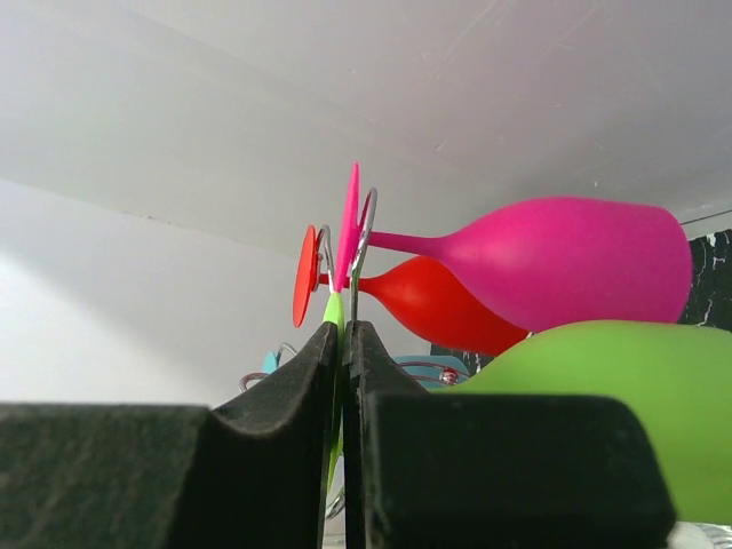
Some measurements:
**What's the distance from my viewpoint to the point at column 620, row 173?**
15.6 in

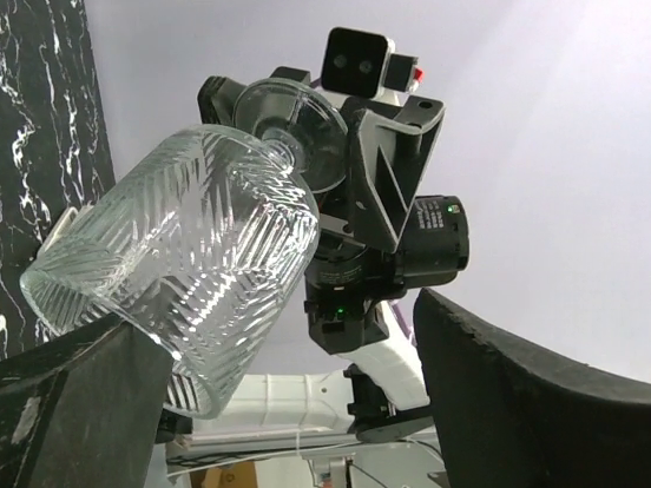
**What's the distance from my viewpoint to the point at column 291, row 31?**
29.1 in

